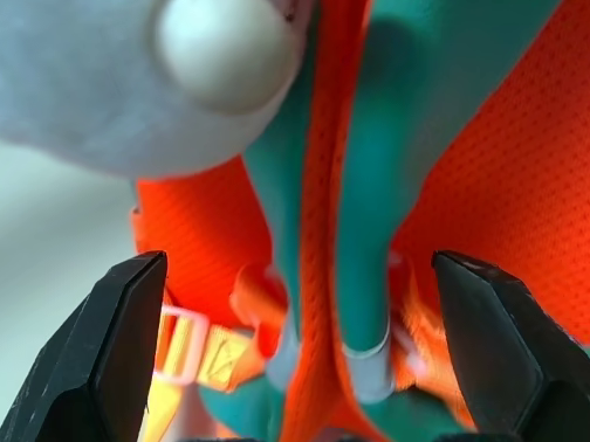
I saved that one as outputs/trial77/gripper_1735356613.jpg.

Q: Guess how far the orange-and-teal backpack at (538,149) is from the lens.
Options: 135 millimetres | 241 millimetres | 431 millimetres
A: 135 millimetres
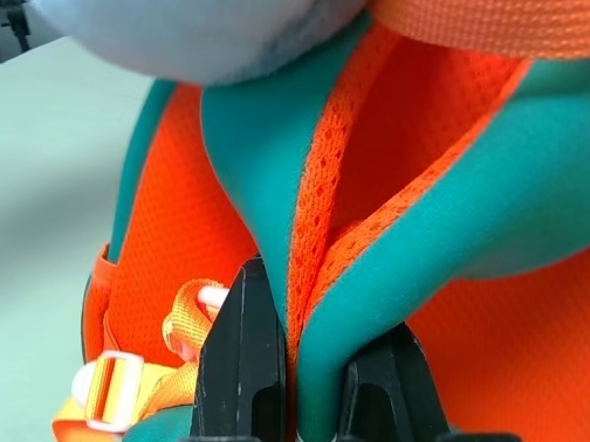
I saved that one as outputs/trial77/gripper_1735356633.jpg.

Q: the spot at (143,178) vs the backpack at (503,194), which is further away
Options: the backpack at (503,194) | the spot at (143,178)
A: the spot at (143,178)
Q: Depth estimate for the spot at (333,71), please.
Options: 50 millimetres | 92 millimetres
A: 92 millimetres
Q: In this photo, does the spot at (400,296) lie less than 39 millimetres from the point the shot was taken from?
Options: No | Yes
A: No
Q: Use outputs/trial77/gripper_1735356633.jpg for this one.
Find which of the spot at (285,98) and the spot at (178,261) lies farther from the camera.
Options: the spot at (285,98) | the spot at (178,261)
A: the spot at (178,261)
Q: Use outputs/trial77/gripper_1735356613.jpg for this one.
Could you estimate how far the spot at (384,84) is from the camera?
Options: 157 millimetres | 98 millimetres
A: 98 millimetres
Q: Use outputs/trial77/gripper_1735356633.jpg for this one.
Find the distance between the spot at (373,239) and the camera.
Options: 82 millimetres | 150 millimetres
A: 82 millimetres
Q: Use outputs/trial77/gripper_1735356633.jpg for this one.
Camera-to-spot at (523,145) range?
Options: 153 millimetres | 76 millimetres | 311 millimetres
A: 76 millimetres
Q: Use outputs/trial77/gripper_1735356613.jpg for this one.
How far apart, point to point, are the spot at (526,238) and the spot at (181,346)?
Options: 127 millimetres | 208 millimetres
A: 127 millimetres
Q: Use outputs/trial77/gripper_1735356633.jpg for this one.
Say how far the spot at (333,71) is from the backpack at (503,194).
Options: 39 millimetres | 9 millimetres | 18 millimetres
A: 39 millimetres
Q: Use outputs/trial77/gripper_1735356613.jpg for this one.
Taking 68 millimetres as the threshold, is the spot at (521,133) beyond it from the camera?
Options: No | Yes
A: Yes
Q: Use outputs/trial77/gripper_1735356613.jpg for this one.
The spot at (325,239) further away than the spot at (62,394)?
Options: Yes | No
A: Yes
